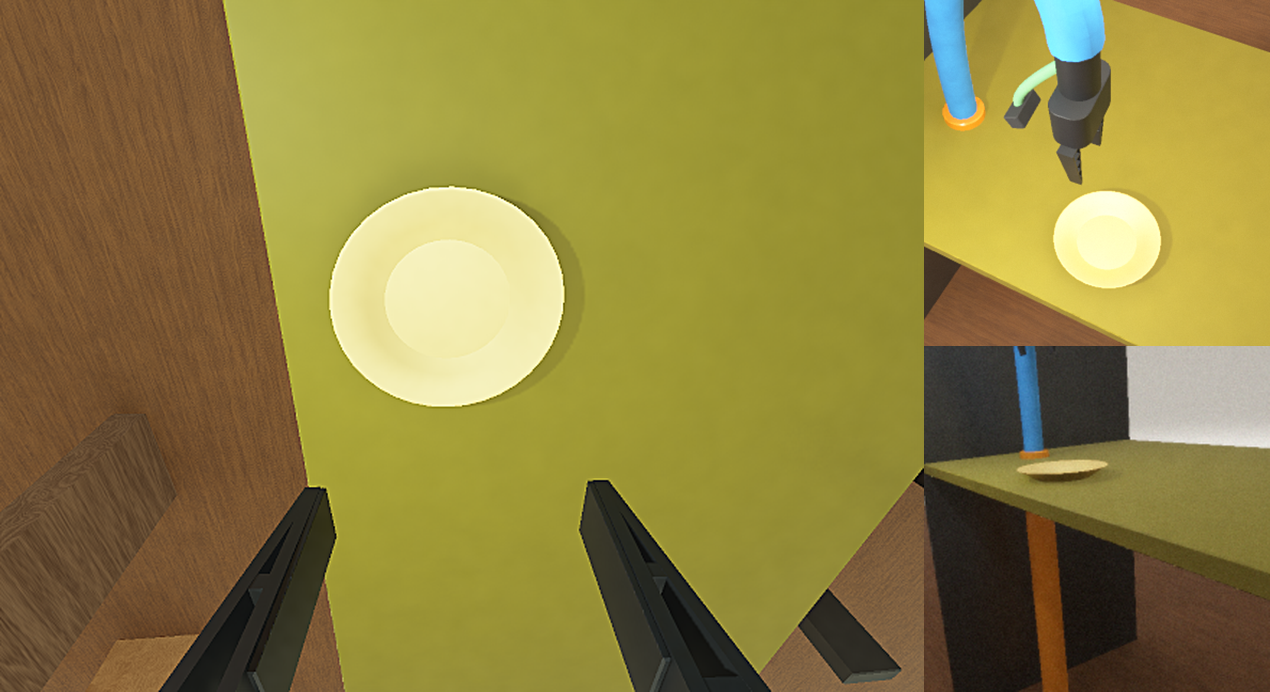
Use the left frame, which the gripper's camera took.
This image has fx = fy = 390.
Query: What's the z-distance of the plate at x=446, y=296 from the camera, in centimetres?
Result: 34.5 cm
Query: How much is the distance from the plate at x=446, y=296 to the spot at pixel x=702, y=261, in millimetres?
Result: 238 mm
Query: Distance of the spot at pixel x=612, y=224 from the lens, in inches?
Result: 13.1 in
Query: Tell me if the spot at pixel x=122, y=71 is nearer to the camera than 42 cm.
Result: no
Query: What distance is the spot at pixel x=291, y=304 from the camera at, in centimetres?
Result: 34.0 cm
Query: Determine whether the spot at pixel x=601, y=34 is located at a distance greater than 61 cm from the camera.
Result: no
